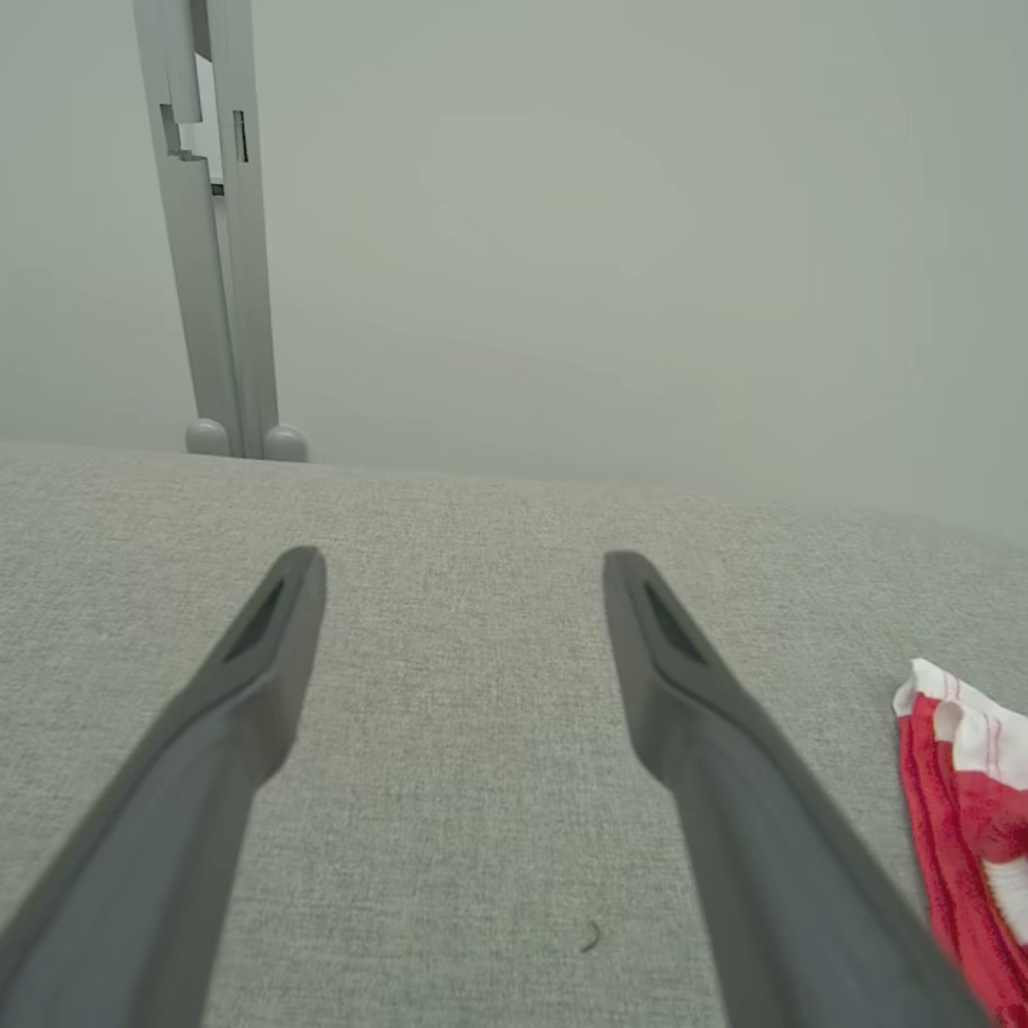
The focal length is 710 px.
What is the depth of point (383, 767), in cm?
21.0
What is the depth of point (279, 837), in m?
0.190
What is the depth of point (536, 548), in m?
0.309
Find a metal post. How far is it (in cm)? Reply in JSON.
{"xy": [219, 227], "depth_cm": 56.3}
